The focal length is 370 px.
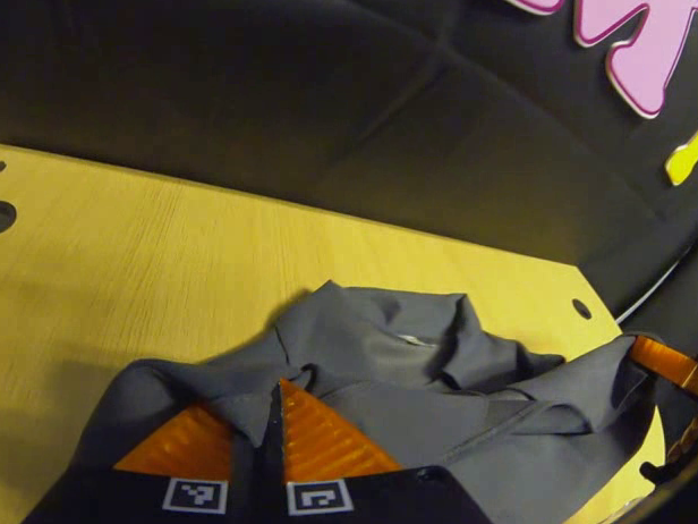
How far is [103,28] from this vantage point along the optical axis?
171 mm

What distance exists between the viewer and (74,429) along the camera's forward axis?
0.14 m

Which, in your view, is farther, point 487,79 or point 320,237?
point 320,237

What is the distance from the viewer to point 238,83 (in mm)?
251

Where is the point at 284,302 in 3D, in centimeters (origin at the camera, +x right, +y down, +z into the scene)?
(-5.3, 3.9, 30.2)

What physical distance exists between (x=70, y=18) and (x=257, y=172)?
0.825 ft

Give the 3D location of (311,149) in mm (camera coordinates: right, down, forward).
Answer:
(-33, -122, 332)

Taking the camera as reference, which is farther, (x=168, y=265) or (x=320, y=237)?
(x=320, y=237)

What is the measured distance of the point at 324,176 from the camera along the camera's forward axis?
37.0 cm

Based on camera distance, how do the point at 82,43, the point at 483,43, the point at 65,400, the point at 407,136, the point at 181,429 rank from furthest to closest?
the point at 407,136 > the point at 483,43 > the point at 82,43 > the point at 65,400 > the point at 181,429

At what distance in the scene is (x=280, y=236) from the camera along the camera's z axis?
365mm

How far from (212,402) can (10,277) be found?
0.21 m

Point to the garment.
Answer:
(443, 399)

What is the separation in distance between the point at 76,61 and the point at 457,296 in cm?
45.7

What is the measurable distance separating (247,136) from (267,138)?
0.02 meters

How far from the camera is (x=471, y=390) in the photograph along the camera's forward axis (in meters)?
0.31

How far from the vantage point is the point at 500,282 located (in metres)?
0.48

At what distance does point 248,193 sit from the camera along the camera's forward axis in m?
0.39
